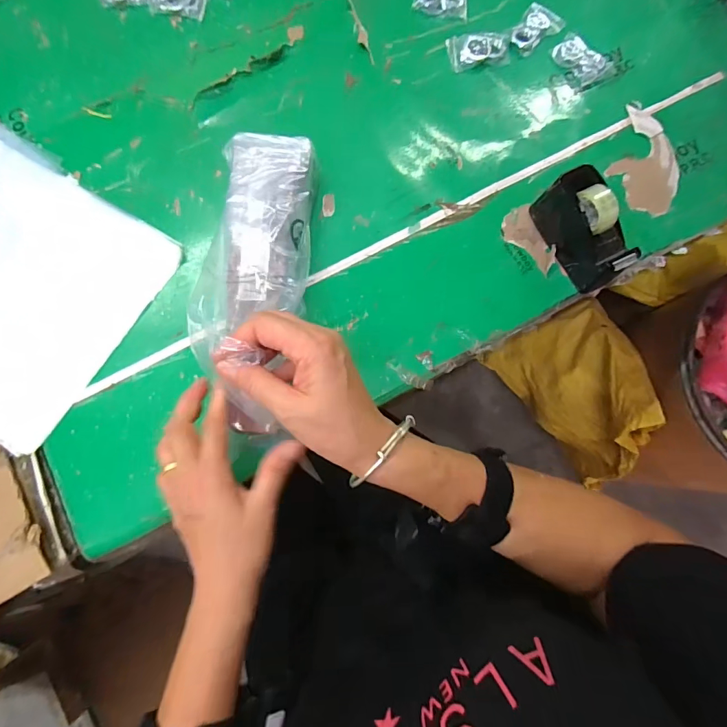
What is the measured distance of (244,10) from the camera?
1.687 ft

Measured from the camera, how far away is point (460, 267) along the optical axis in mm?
459

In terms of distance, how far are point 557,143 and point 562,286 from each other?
170 millimetres

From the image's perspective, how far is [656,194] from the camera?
46.5 centimetres

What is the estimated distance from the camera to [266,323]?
0.276 metres

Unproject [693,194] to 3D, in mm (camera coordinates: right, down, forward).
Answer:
(370, -189, 464)

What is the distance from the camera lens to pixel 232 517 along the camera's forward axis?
306mm

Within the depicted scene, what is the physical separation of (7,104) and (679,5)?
825 mm

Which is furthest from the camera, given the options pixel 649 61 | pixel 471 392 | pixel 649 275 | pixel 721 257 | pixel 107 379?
pixel 471 392

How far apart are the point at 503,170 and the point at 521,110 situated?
0.270ft

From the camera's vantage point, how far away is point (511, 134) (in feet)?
1.575

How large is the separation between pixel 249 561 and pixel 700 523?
1.113 m

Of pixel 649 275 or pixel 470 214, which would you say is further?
pixel 649 275

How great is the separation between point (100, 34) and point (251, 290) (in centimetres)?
40.9

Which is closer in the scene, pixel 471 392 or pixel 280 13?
pixel 280 13

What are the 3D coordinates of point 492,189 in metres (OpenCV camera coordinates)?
(0.146, -0.196, 0.468)

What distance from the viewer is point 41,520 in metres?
0.399

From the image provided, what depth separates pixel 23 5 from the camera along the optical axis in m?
0.517

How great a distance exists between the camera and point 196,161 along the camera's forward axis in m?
0.478

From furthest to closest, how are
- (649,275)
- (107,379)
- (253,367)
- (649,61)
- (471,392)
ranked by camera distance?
1. (471,392)
2. (649,275)
3. (649,61)
4. (107,379)
5. (253,367)

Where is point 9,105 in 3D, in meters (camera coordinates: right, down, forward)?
(-0.418, -0.305, 0.490)

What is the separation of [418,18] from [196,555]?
2.051ft
